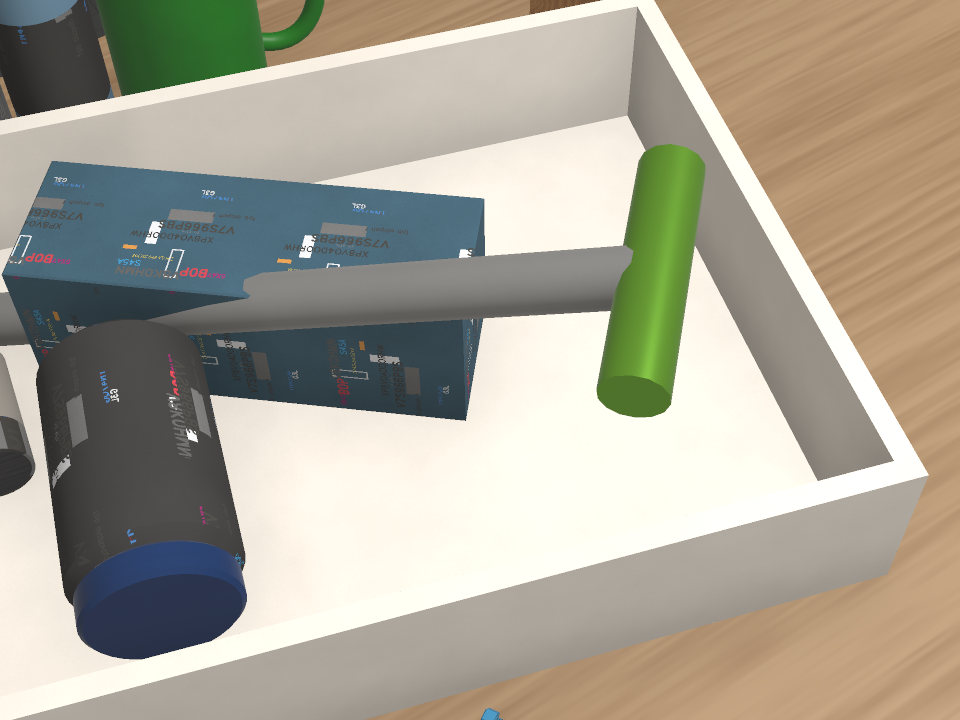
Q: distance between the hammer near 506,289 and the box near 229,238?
Approx. 136 mm.
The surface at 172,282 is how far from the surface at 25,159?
Approx. 127 mm.
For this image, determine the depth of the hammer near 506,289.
Approx. 559 mm.
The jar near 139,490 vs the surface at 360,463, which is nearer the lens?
The jar near 139,490.
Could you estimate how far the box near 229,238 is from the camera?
Approx. 624 mm.
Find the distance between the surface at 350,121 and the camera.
Approx. 722 mm.
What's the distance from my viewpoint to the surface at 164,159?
Approx. 706 mm.
